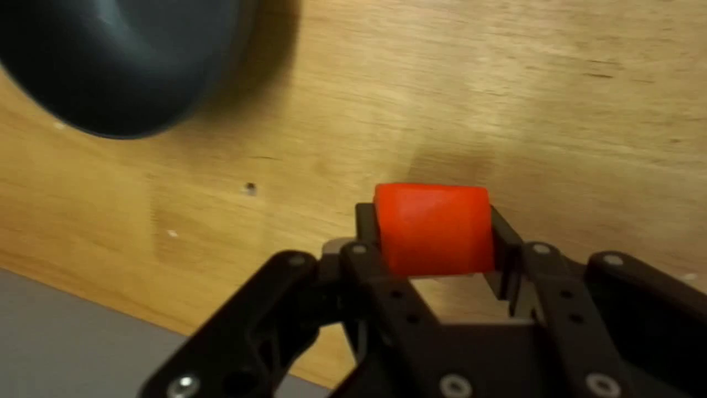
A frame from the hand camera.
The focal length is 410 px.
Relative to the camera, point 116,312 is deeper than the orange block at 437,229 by 21.0 centimeters.
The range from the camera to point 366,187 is 25.0 centimeters.
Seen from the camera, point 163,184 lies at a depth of 29.7 centimeters.
